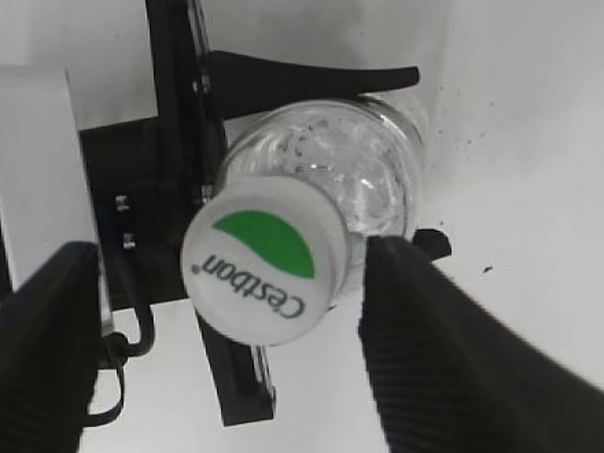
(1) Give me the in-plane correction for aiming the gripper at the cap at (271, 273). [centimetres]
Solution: 0.7 cm right, 0.1 cm up
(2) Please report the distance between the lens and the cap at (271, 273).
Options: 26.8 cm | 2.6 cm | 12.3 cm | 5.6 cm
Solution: 12.3 cm
